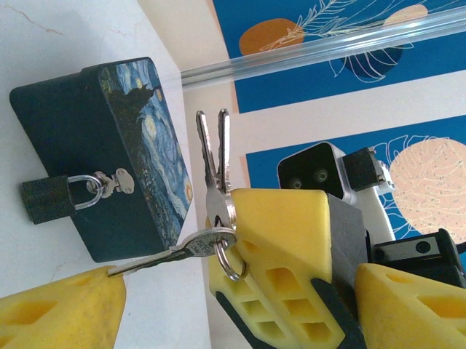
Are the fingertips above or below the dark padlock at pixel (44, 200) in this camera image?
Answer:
Below
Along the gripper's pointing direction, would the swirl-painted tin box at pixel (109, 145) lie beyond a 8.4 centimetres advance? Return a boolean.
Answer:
True
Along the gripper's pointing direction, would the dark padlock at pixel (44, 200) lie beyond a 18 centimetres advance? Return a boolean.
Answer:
False
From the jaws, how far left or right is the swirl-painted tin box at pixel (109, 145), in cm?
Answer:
left 9.7
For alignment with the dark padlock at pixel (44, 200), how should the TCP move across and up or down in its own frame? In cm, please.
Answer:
left 13.8; down 3.4
